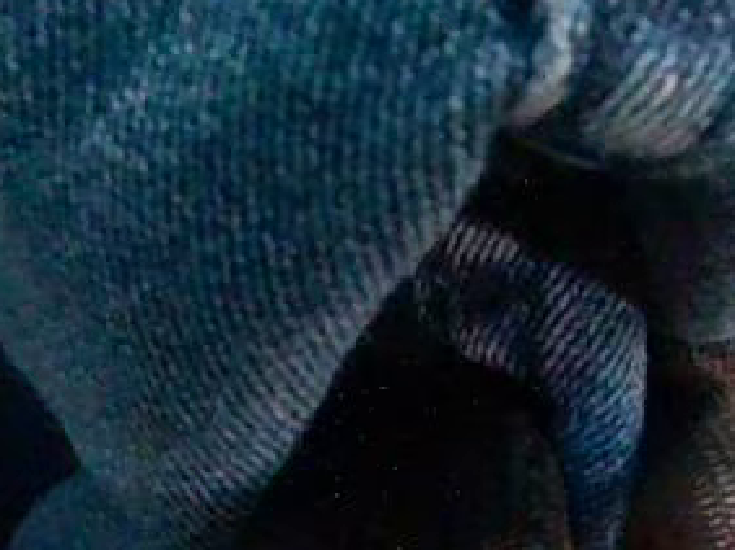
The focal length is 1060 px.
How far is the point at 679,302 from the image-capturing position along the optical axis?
0.07 m

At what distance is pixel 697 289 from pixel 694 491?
1.3cm

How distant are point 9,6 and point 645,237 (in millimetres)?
40

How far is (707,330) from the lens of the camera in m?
0.07

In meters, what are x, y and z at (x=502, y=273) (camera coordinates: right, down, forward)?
(0.009, 0.000, 0.070)

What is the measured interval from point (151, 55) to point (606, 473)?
4.1 cm

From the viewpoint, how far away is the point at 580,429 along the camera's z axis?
0.236 ft

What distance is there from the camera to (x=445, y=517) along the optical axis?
6.5cm

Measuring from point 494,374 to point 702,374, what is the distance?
16 mm

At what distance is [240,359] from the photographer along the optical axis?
0.06 metres

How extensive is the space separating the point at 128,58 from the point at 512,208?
2.6cm

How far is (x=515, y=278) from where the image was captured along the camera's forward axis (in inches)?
2.76

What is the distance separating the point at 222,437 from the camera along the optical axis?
7.0cm

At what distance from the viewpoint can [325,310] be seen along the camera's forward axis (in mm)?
61

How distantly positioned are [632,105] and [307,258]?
0.02 meters

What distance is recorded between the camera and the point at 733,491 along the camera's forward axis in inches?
2.57

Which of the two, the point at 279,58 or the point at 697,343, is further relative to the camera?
the point at 697,343

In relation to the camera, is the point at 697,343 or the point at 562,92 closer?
the point at 562,92

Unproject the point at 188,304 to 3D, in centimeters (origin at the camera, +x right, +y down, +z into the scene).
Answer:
(-1.0, 0.2, 6.2)

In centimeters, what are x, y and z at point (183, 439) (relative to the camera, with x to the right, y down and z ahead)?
(-1.2, 1.1, 7.1)
